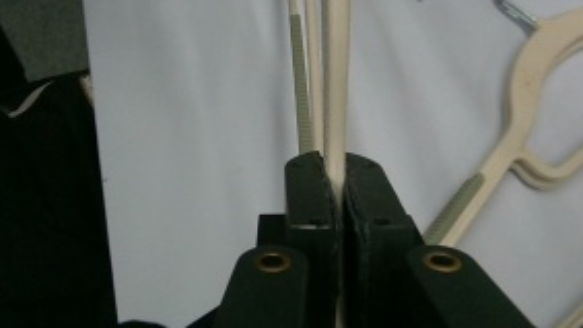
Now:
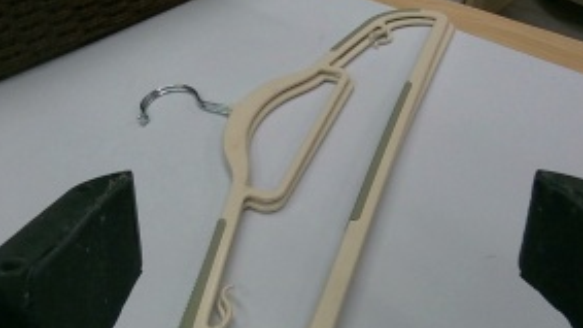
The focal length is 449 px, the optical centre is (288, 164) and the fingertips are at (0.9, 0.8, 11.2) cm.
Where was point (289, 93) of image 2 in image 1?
out of view
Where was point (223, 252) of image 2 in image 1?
[468, 215]
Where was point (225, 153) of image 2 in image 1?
[510, 86]
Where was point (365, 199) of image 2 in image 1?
out of view
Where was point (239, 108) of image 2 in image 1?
[550, 28]
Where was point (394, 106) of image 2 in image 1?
out of view
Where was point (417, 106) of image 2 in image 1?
out of view
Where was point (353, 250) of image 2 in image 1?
out of view
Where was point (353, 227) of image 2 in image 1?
out of view
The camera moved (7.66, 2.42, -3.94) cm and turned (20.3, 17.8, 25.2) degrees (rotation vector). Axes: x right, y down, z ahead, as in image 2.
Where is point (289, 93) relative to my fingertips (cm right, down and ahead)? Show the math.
Match in image 1: out of view, so can't triangulate
Depth ≈ 36.2 cm
Right of the camera = (x - centre x) * depth / focal length = (289 - 288) * 36.2 / 449 = 0.1 cm
Down from the camera = (y - centre y) * depth / focal length = (93 - 164) * 36.2 / 449 = -5.7 cm
Offset = (right, down, depth) - fingertips = (0.1, -5.7, 36.2) - (0.9, 0.8, 11.2) = (-0.8, -6.5, 25.0) cm
Is that point where the fingertips would close? no
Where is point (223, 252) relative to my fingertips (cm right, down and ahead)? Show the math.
Match in image 1: (468, 215)
Lens distortion: small
Without the rotation = (468, 215) rotated by (-20.3, -17.8, -25.2) degrees = (369, 319)
Parallax in x = 369 - 223 = 146 px
Pixels from centre = 369 - 288 = 81 px
Depth = (focal length * move right - pixels from centre * move ahead) / parallax = (449 * 7.66 - 81 * (-3.94)) / 146 = (3439.34 - (-319.14)) / 146 = 3758.48 / 146 = 25.7 cm
Right of the camera = (x - centre x) * depth / focal length = (223 - 288) * 25.7 / 449 = -3.7 cm
Down from the camera = (y - centre y) * depth / focal length = (252 - 164) * 25.7 / 449 = 5.0 cm
Offset = (right, down, depth) - fingertips = (-3.7, 5.0, 25.7) - (0.9, 0.8, 11.2) = (-4.6, 4.2, 14.5) cm
Is that point where the fingertips would close? no
